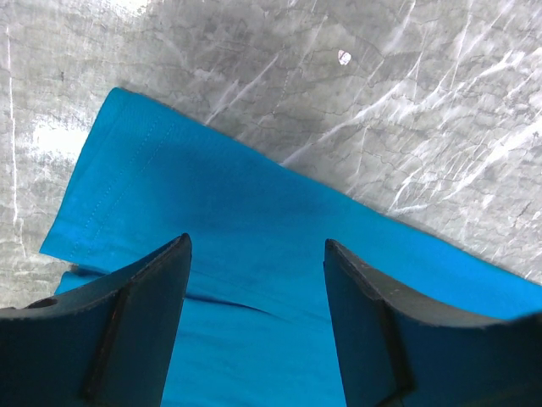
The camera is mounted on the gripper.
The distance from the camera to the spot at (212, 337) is 223 mm.
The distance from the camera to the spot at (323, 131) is 177 mm.
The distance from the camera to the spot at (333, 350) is 260 mm.
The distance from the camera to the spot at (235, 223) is 189 mm.
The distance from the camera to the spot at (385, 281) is 96 mm.
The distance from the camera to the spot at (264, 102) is 163 mm.
